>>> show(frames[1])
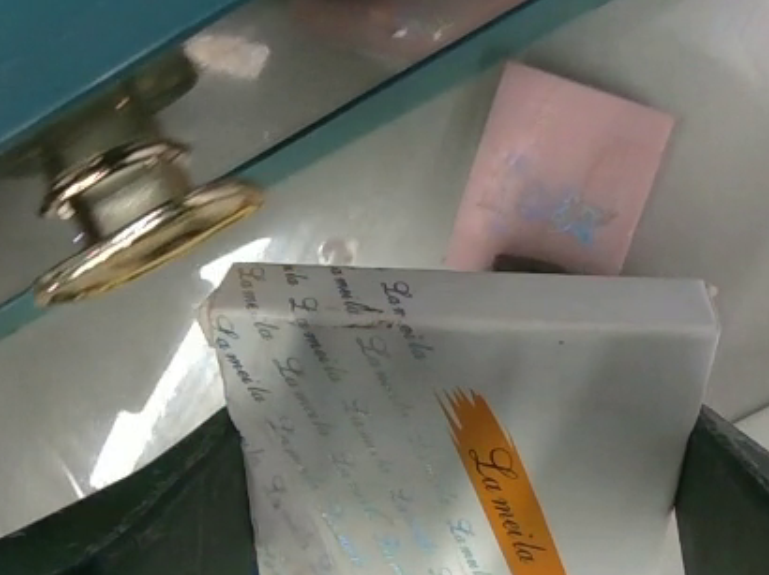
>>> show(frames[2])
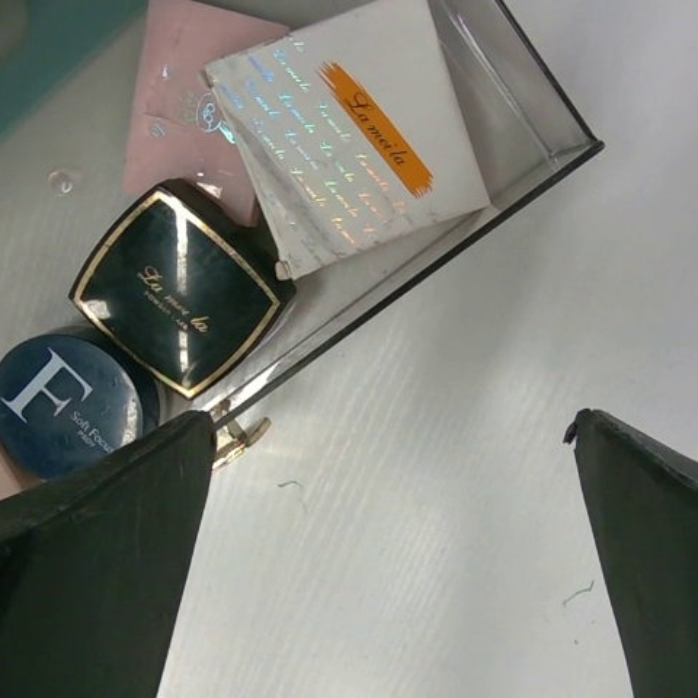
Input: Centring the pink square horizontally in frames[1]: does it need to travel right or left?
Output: left
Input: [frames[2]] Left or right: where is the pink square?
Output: left
